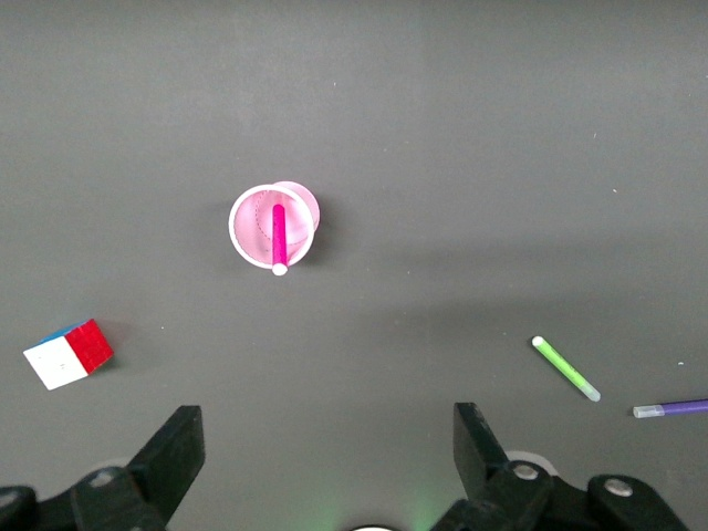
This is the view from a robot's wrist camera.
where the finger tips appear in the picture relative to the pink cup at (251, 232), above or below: below
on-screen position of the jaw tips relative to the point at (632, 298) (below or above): below
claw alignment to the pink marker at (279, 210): left by 8.1cm and up by 10.2cm
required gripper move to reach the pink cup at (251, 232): left by 11.6cm, up by 7.6cm and forward by 35.4cm
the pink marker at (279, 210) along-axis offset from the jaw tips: 34.6cm
